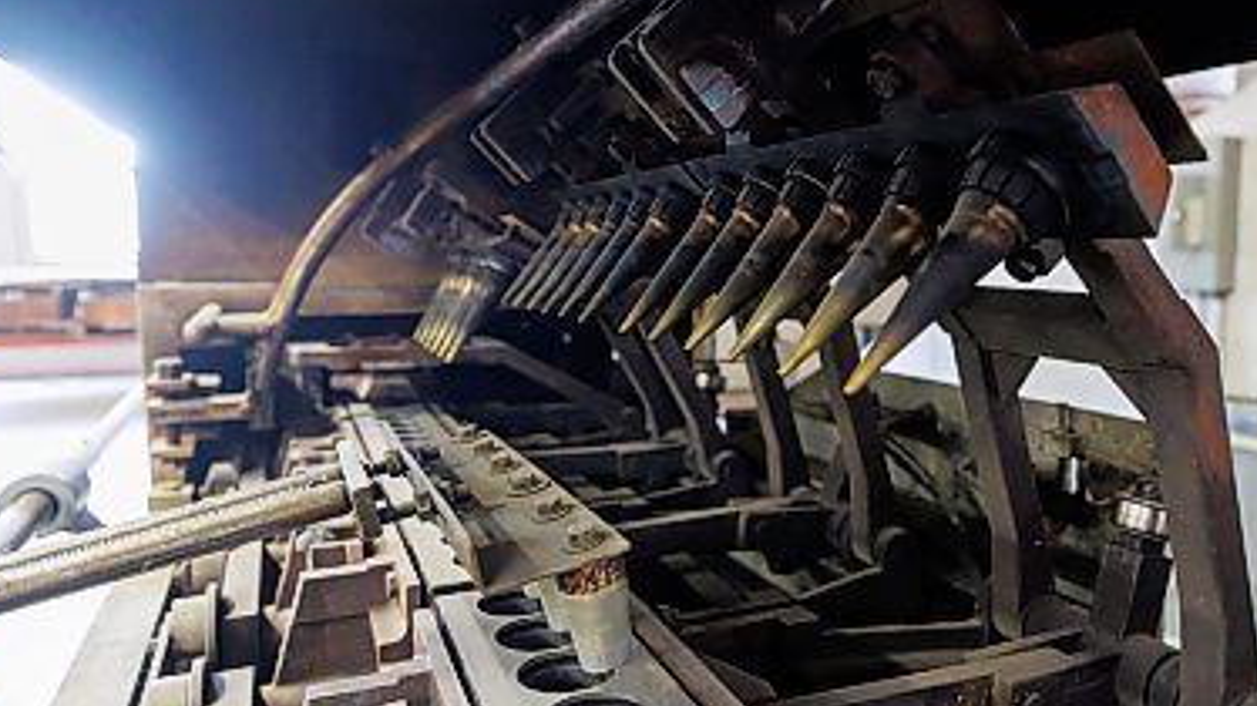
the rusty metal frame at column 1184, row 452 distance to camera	81.3cm
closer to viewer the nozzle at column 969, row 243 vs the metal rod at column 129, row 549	the nozzle
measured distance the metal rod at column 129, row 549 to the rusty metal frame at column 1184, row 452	63.1cm
